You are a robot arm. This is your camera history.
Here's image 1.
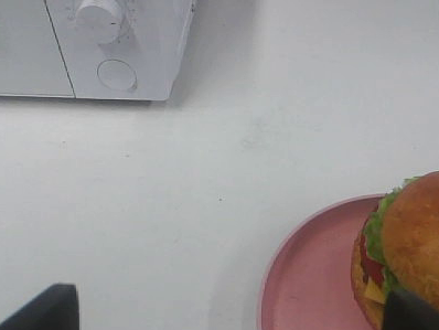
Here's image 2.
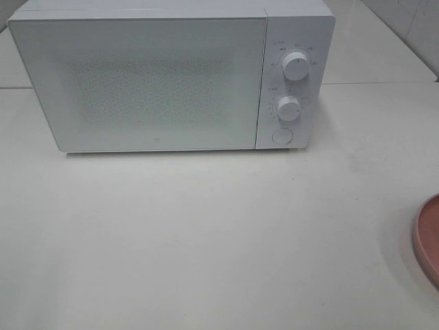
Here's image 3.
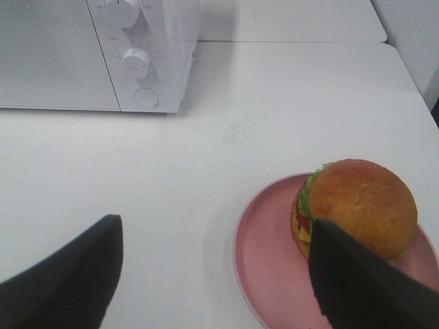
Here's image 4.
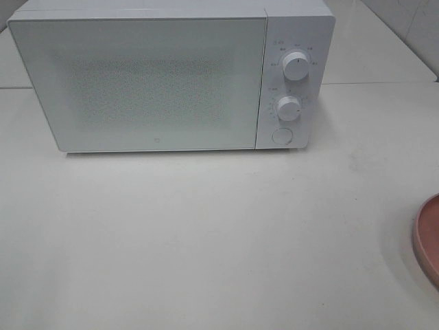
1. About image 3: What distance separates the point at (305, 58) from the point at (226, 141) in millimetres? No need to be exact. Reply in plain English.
About 264 millimeters, straight-line.
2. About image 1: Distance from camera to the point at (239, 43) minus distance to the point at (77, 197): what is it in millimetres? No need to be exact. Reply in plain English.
It's 147 millimeters deeper.
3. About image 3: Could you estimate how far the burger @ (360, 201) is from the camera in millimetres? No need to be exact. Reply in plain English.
315 millimeters.
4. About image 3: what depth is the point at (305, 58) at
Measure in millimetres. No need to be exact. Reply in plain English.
Estimated at 652 millimeters.
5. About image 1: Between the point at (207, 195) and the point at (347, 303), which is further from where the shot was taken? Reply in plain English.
It would be the point at (207, 195).
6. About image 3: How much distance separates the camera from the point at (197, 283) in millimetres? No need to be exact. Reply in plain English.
About 368 millimeters.
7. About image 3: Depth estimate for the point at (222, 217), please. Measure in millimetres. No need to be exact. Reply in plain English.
I'd estimate 421 millimeters.
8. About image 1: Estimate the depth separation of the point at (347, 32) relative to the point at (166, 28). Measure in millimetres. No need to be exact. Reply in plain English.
Around 123 millimeters deeper.
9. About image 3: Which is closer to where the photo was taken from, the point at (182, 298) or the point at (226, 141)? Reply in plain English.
The point at (182, 298), it seems.
